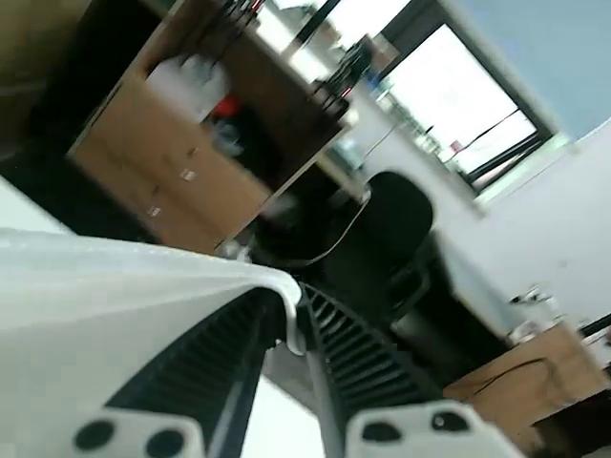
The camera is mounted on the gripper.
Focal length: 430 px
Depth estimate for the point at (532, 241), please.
2.69 m
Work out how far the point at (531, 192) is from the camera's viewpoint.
2.59 m
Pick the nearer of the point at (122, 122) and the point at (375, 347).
the point at (375, 347)
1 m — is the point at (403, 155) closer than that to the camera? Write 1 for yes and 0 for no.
0
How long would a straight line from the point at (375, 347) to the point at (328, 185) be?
2.03 m
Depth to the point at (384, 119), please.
2.56 m
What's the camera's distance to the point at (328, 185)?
2.12 m
